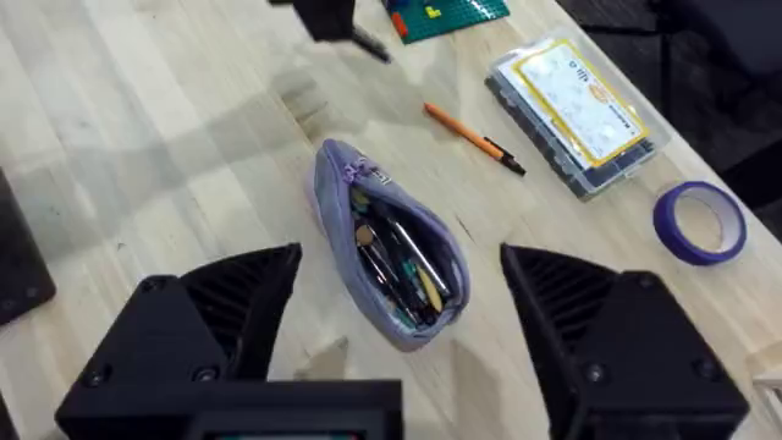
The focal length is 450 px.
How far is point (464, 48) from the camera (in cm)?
58.4
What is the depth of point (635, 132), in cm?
52.1
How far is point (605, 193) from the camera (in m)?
0.531
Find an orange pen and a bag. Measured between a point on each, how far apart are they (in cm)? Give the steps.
Orange pen: pixel (482, 142), depth ≈ 52.7 cm
Bag: pixel (346, 172), depth ≈ 39.9 cm
Difference across the image ≈ 15.3 cm
Depth difference = 52.7 - 39.9 = 12.8 cm
Distance = √(difference across the image² + depth difference²) = √(15.3² + 12.8²) = 19.9 cm
